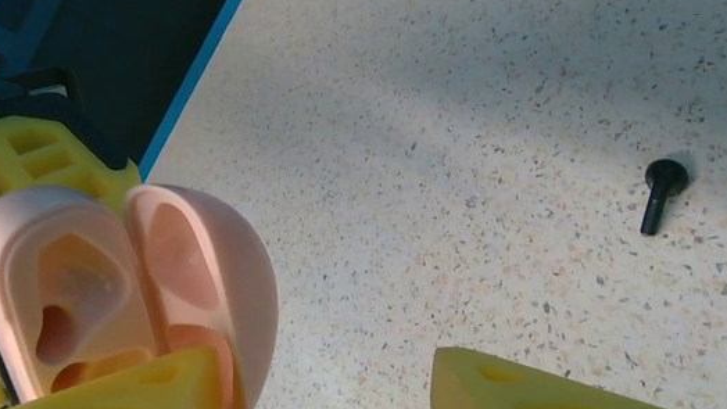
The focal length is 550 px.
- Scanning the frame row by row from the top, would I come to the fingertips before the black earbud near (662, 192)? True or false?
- False.
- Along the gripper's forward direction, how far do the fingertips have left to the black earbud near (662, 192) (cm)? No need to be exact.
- It's 12 cm.
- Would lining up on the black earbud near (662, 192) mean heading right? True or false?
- true
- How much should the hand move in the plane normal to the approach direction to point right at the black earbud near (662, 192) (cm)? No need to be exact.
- You'd move 14 cm to the right and 3 cm down.
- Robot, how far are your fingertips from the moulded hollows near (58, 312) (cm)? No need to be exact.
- Close to 4 cm.
